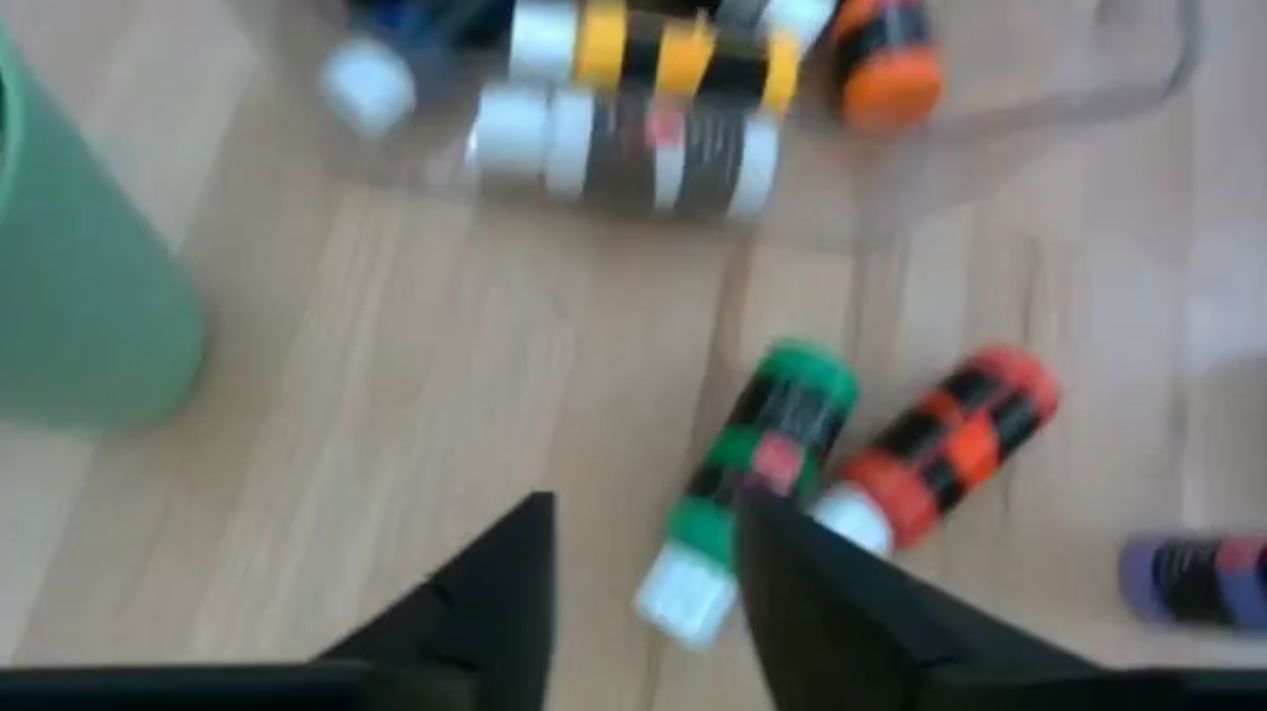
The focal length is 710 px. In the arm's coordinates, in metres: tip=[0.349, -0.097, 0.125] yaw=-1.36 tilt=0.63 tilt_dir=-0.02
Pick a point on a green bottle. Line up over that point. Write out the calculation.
Green bottle: at (762, 432)
Going straight down, the gripper lands at: (541, 551)
Offset right in the image ~ 0.065 m
Offset up in the image ~ 0.034 m
Image right, in the arm's axes = (cos(yaw), sin(yaw)) = (cos(-1.36), sin(-1.36)) = (0.209, -0.978)
Image up, in the arm's axes = (-sin(yaw), cos(yaw)) = (0.978, 0.209)
Move = offset right * image right + offset up * image up = 0.065 * (0.209, -0.978) + 0.034 * (0.978, 0.209) = (0.047, -0.056) m
New position = tip + move = (0.349, -0.097) + (0.047, -0.056) = (0.396, -0.153) m
Distance to move = sqrt(0.047**2 + (-0.056)**2) = 0.073 m
Lined up already (within 0.02 m)? 0.073 >= 0.02, so no
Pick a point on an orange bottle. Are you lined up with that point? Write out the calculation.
Orange bottle: at (945, 446)
Going straight down, the gripper lands at: (541, 551)
Offset right in the image ~ 0.123 m
Offset up in the image ~ 0.031 m
Image right, in the arm's axes = (cos(yaw), sin(yaw)) = (cos(-1.36), sin(-1.36)) = (0.209, -0.978)
Image up, in the arm's axes = (-sin(yaw), cos(yaw)) = (0.978, 0.209)
Move = offset right * image right + offset up * image up = 0.123 * (0.209, -0.978) + 0.031 * (0.978, 0.209) = (0.056, -0.114) m
New position = tip + move = (0.349, -0.097) + (0.056, -0.114) = (0.405, -0.211) m
Distance to move = sqrt(0.056**2 + (-0.114)**2) = 0.127 m
Lined up (within 0.02 m)? 0.127 >= 0.02, so no
